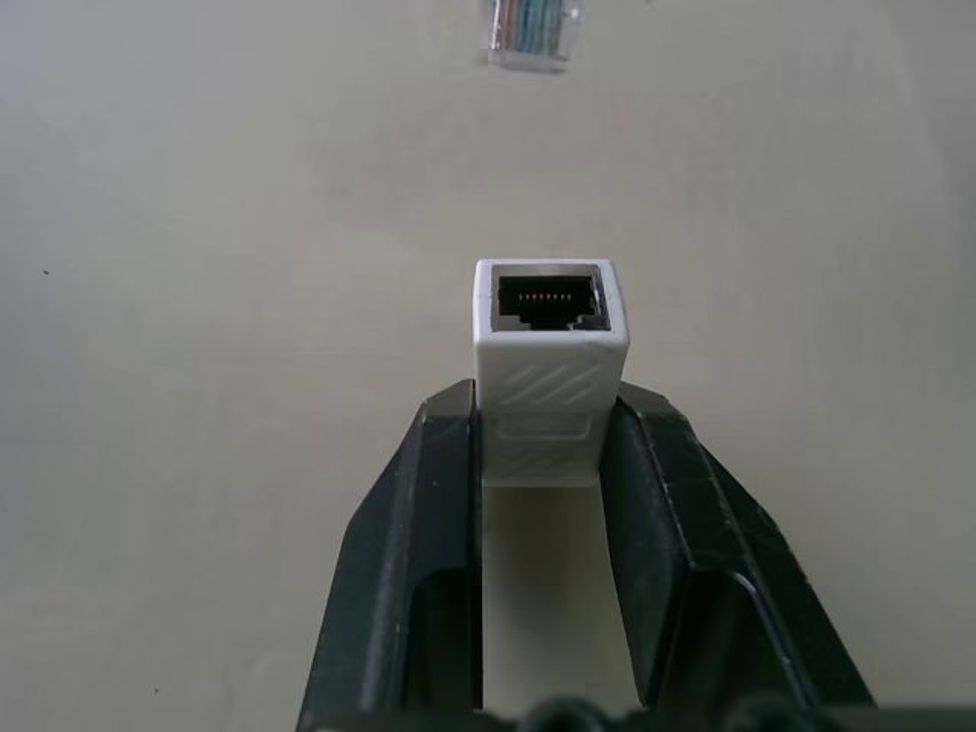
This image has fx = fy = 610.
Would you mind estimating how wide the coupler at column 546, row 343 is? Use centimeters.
Probably around 2.0 cm.

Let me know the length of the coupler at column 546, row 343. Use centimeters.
It's about 3.6 cm long.

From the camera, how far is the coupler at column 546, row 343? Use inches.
It's roughly 3.1 in from the lens.

